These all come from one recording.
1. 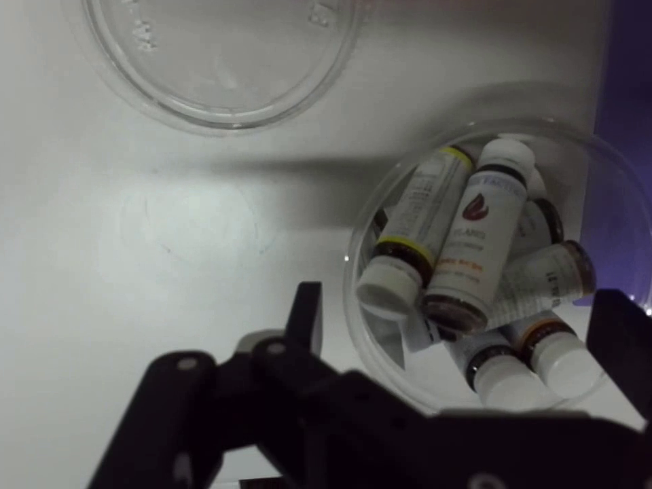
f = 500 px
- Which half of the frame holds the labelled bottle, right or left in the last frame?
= right
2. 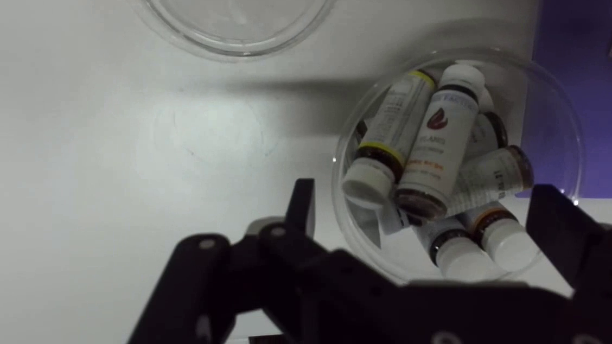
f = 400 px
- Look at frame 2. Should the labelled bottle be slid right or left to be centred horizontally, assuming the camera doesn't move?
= left
